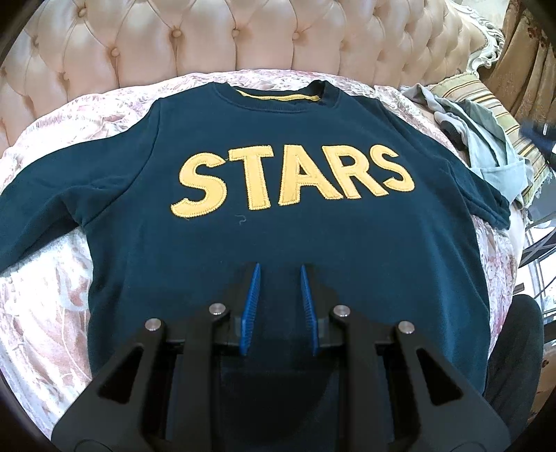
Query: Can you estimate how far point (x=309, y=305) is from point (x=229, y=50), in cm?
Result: about 46.7 centimeters
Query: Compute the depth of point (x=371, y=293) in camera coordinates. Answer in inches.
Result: about 4.2 inches
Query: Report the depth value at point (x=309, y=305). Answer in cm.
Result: about 8.3 centimeters
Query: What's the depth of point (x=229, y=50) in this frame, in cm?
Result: about 33.0 centimeters
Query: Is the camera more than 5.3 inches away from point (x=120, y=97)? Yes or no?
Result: yes
